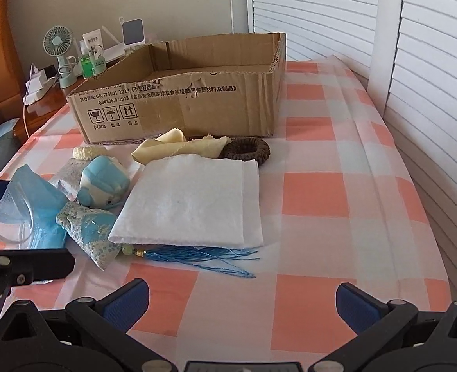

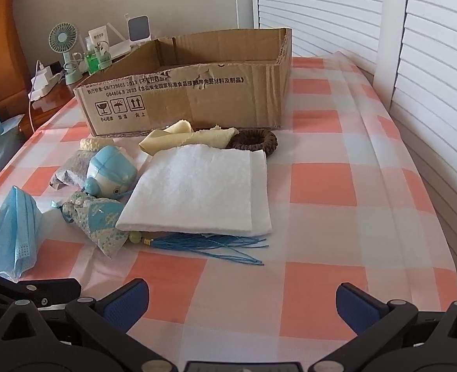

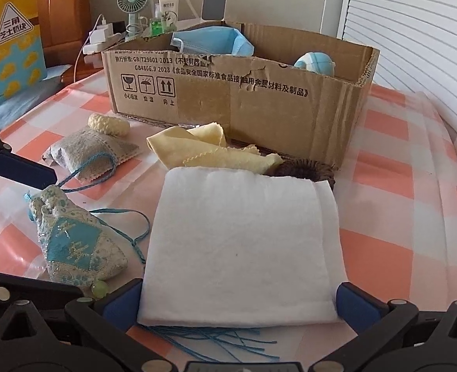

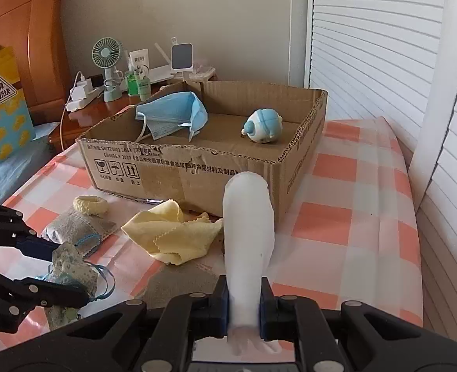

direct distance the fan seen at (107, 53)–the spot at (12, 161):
0.437 meters.
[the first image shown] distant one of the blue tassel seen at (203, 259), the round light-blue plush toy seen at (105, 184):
The round light-blue plush toy.
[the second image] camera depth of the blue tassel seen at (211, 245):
0.210 meters.
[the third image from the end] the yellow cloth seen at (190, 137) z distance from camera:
0.280 meters.
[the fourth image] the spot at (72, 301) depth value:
0.184 meters.
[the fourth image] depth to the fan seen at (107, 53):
0.813 meters.
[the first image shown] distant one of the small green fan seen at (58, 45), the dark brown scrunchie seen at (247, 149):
The small green fan.
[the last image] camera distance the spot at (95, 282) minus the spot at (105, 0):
-0.650 meters.
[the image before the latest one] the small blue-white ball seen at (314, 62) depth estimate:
0.314 meters.
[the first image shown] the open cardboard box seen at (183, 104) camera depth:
0.306 meters.
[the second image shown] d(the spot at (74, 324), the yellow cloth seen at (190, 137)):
0.228 meters.
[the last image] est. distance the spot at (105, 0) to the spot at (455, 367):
1.213 meters.
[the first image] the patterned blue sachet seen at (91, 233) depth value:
0.212 meters.
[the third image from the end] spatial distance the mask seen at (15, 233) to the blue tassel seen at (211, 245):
0.171 meters.
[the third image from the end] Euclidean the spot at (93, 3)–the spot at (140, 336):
1.132 meters.
